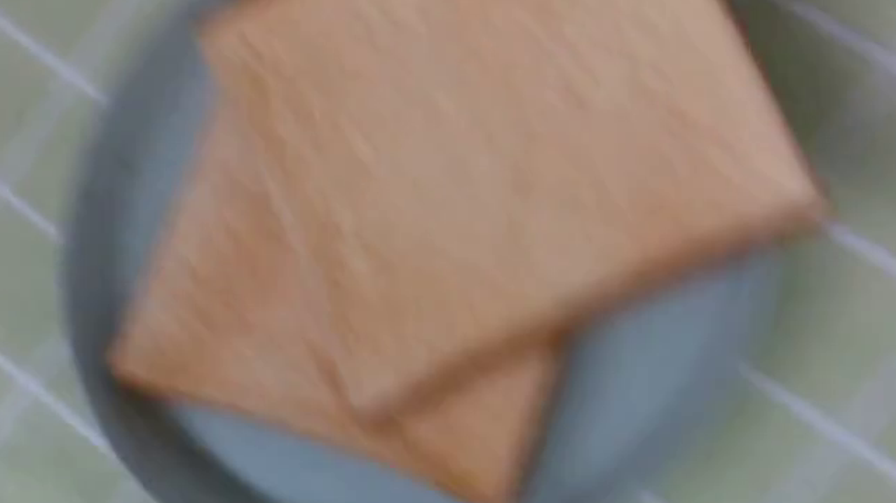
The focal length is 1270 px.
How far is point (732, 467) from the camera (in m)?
0.308
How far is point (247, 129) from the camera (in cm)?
31.8
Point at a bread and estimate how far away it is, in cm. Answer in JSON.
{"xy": [490, 63], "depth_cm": 29.5}
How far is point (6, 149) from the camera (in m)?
0.380
